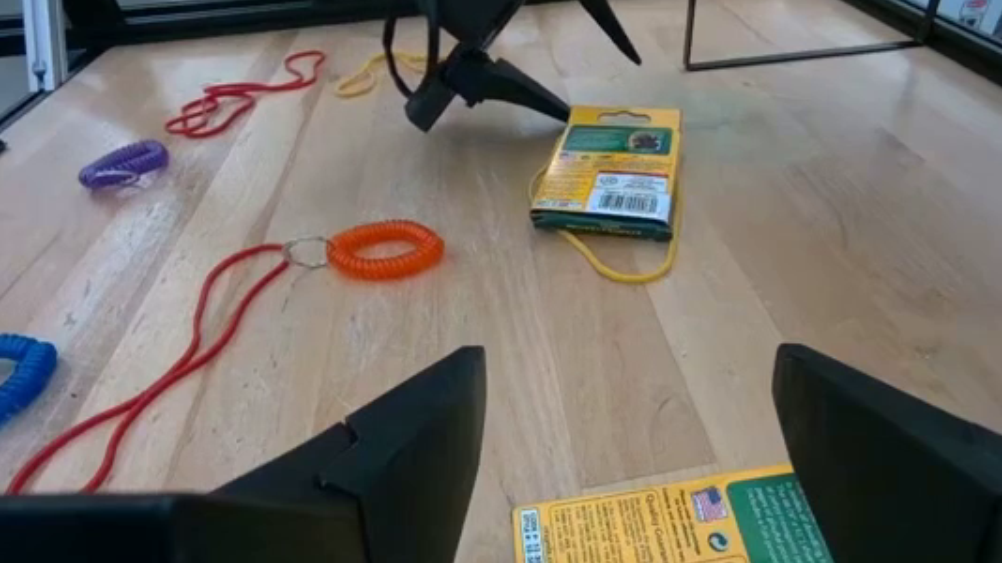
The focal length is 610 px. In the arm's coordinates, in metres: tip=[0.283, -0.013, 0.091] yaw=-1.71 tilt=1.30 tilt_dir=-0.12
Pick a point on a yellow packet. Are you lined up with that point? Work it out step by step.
Yellow packet: pixel (607, 190)
Spot straight below the gripper: below the image
Offset right in the image ≈ 0.001 m
Offset up in the image ≈ 0.207 m
Image right, in the arm's axes = (cos(yaw), sin(yaw)) = (cos(-1.71), sin(-1.71)) = (-0.139, -0.990)
Image up, in the arm's axes = (-sin(yaw), cos(yaw)) = (0.990, -0.139)
Move = offset right * image right + offset up * image up = 0.001 * (-0.139, -0.990) + 0.207 * (0.990, -0.139) = (0.205, -0.030) m
Target = tip + move = (0.283, -0.013) + (0.205, -0.030) = (0.488, -0.043) m
Length of the move = sqrt(0.205^2 + (-0.030)^2) = 0.207 m
Lined up (within 0.02 m)? 0.207 >= 0.02, so no
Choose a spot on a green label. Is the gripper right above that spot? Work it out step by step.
Green label: pixel (601, 139)
Spot straight below the gripper: below the image
Offset right in the image ≈ 0.000 m
Offset up in the image ≈ 0.264 m
Image right, in the arm's axes = (cos(yaw), sin(yaw)) = (cos(-1.71), sin(-1.71)) = (-0.139, -0.990)
Image up, in the arm's axes = (-sin(yaw), cos(yaw)) = (0.990, -0.139)
Move = offset right * image right + offset up * image up = 0.000 * (-0.139, -0.990) + 0.264 * (0.990, -0.139) = (0.261, -0.037) m
Target = tip + move = (0.283, -0.013) + (0.261, -0.037) = (0.544, -0.050) m
Length of the move = sqrt(0.261^2 + (-0.037)^2) = 0.264 m
Lined up (within 0.02 m)? 0.264 >= 0.02, so no
